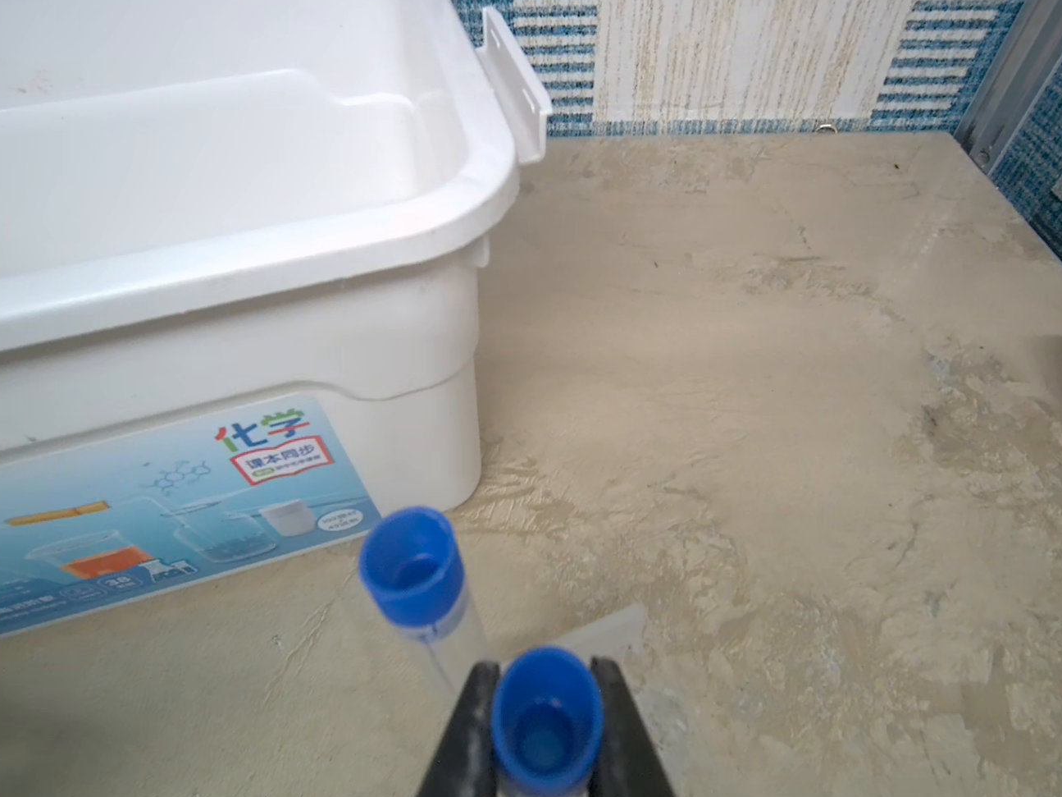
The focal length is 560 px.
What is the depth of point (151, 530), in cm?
20.0
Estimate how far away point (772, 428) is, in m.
0.299
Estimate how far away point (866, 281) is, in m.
0.369
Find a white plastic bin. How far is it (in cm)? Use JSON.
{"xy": [139, 192], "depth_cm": 30.5}
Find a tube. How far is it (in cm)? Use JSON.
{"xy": [413, 571], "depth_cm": 9.2}
